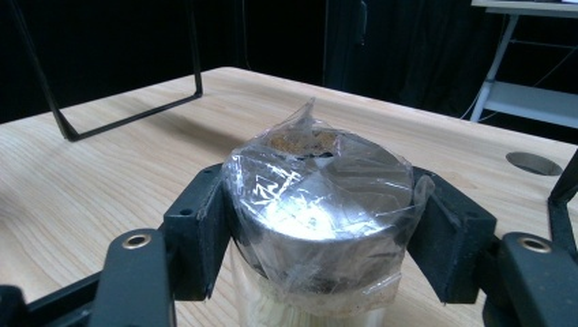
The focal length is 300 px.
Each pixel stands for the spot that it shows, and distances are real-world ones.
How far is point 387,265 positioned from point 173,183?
24.0 cm

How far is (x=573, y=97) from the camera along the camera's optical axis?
133.0 centimetres

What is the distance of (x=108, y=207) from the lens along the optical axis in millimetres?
239

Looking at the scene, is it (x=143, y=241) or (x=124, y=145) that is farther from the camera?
(x=124, y=145)

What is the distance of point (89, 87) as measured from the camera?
0.947 meters

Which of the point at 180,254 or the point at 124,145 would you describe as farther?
the point at 124,145

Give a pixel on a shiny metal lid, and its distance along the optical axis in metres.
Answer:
[321, 198], 0.066 metres

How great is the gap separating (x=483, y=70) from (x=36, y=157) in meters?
1.991

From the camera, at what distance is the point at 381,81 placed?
2.004 metres

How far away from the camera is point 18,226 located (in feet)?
0.719

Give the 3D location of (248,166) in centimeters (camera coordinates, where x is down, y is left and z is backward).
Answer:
(0.1, 1.0, -7.6)

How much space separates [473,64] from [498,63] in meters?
0.290

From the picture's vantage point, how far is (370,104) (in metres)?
0.449

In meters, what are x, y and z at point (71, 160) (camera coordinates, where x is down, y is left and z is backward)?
(-0.004, 0.221, -0.300)

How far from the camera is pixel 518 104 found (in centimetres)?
141.2

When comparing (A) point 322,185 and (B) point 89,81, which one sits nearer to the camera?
(A) point 322,185

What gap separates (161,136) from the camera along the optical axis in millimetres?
347

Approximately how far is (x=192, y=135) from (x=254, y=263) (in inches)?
12.06

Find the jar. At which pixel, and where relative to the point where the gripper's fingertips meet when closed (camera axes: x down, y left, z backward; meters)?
(316, 225), offset (0.004, 0.003, 0.052)
